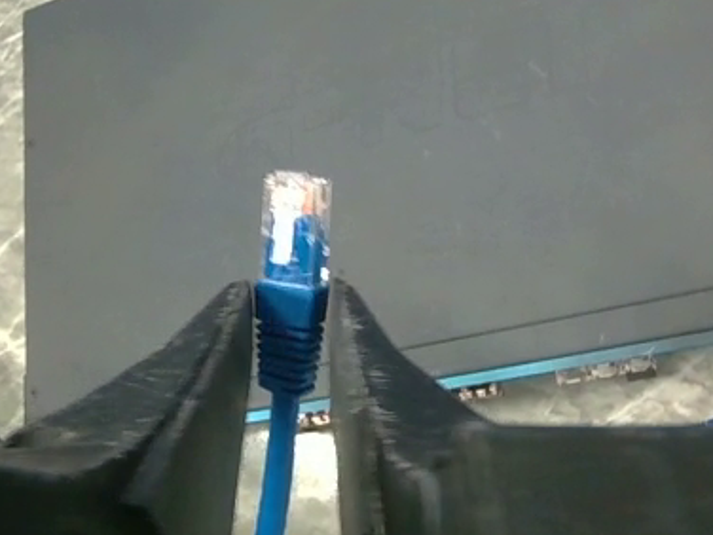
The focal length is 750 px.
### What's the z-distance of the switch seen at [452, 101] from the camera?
Estimated at 36.5 centimeters.

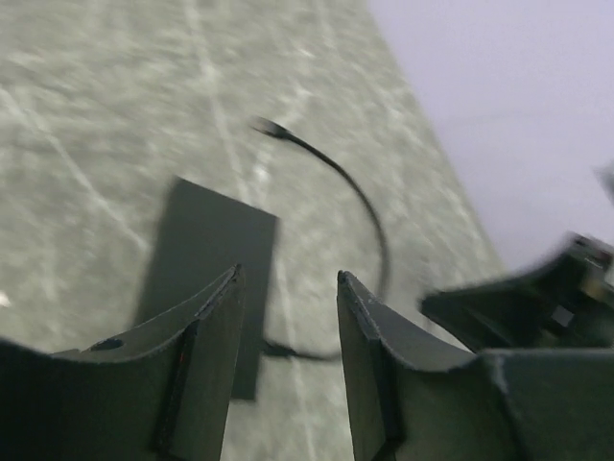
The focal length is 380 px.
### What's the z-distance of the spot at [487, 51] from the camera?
Estimated at 54.7 centimeters.

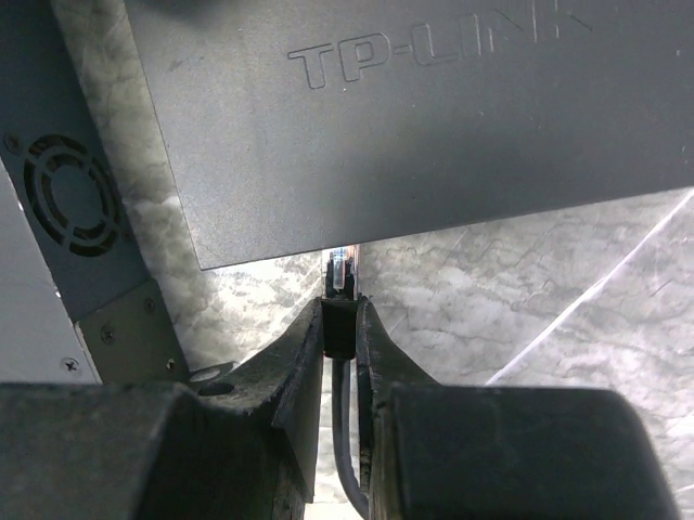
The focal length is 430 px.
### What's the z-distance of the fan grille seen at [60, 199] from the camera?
Estimated at 12.0 centimeters.

